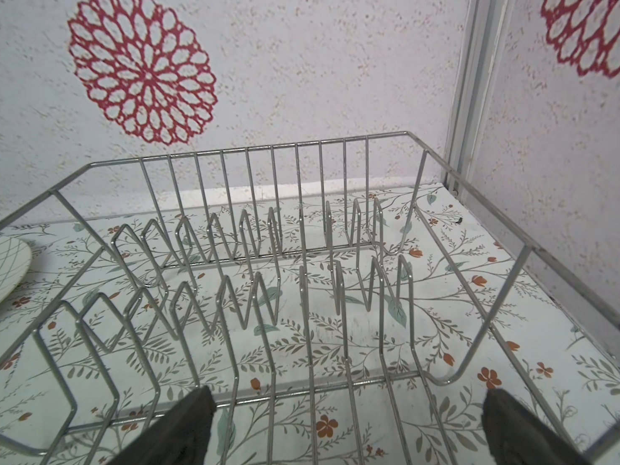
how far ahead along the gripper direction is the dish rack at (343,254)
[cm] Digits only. 24.1
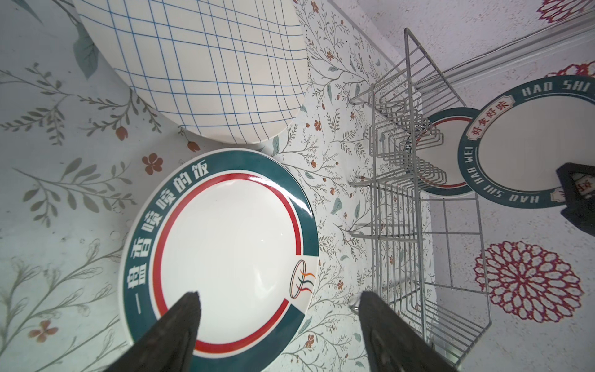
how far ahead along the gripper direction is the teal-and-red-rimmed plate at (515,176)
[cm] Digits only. 23.7
